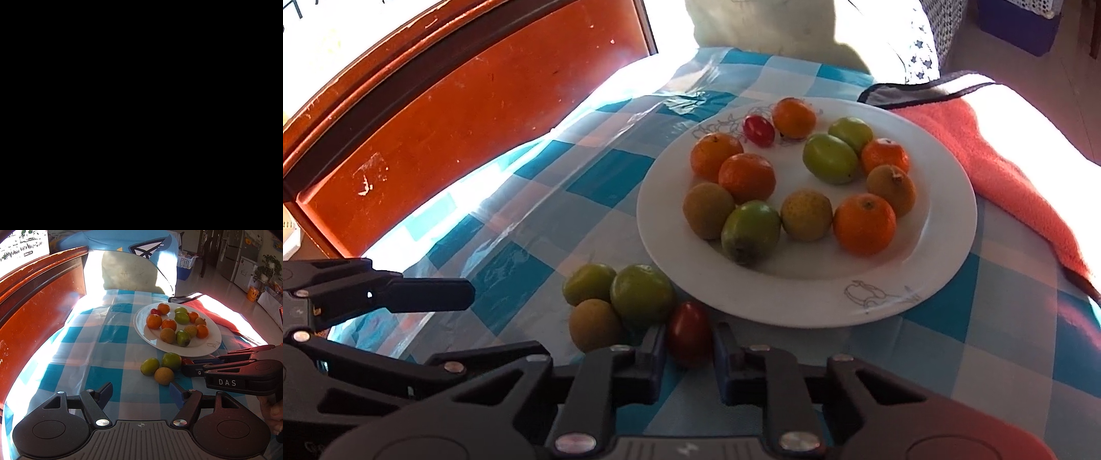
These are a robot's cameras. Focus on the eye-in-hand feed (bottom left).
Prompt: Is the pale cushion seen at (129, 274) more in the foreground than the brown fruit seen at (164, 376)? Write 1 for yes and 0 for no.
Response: 0

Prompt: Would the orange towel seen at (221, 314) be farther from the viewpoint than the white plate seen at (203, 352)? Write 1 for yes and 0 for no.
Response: 1

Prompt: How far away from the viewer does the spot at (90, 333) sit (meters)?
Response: ~0.267 meters

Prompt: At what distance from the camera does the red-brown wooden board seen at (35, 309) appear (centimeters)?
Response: ~18.5 centimeters

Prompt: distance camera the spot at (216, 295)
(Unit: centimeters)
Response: ~137.5 centimeters

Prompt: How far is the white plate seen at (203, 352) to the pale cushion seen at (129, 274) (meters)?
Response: ~0.337 meters

